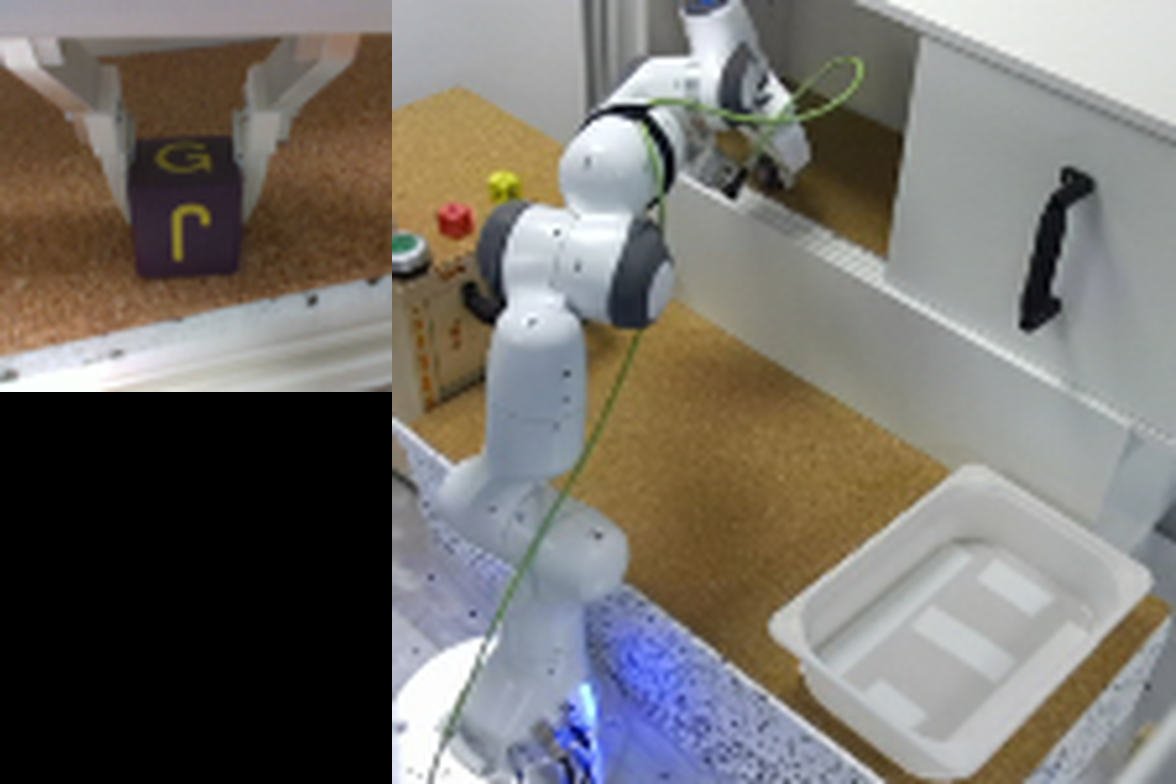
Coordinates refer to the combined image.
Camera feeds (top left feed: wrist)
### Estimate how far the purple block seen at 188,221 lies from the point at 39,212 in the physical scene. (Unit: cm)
7.4

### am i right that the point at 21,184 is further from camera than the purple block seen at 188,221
Yes

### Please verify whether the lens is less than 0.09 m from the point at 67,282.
No

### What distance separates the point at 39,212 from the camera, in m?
0.202

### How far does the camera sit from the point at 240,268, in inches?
6.5

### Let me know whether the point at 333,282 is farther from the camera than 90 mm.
Yes

